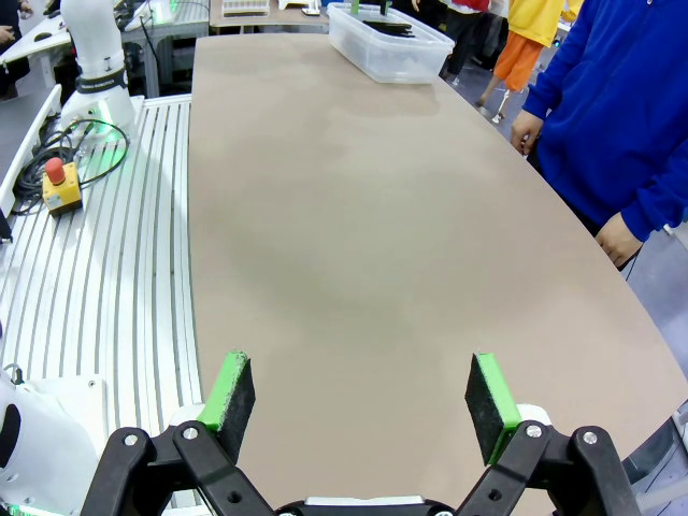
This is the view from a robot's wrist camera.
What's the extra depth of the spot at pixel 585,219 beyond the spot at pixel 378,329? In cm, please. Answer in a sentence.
The difference in camera distance, the spot at pixel 585,219 minus the spot at pixel 378,329, is 36.3 centimetres.
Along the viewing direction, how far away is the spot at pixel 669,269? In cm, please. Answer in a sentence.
From the lens, the spot at pixel 669,269 is about 203.4 centimetres away.
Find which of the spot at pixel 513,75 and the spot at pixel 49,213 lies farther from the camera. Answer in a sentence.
Given the spot at pixel 513,75 and the spot at pixel 49,213, the farther one from the lens is the spot at pixel 513,75.
